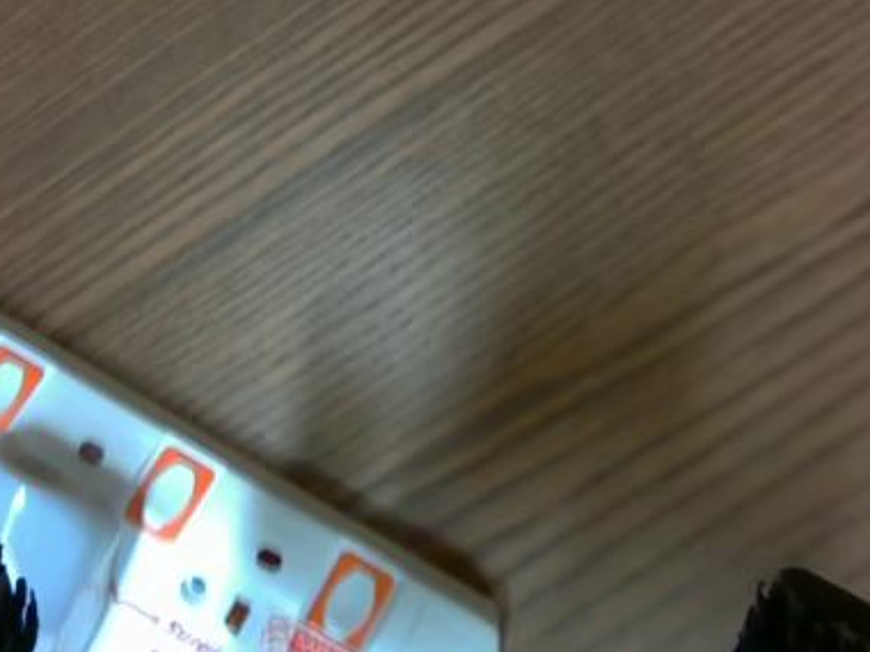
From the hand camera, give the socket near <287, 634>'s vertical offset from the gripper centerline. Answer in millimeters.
78mm down.
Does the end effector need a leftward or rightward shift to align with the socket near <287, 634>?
Left.
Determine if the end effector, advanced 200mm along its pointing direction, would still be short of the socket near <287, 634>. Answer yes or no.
No.
